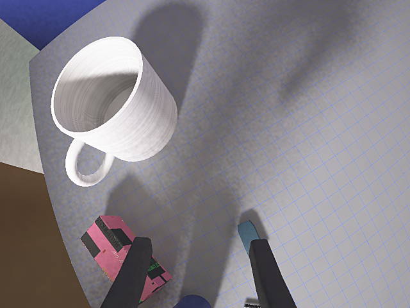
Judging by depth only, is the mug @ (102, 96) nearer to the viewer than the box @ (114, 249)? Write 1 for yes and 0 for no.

0

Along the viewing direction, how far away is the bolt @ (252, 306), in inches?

approx. 7.2 in

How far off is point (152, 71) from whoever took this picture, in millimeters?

approx. 187 mm

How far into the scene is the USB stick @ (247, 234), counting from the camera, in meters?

approx. 0.196 m

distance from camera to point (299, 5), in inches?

approx. 10.0 in

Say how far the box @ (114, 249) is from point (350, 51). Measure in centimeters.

approx. 31.4 cm

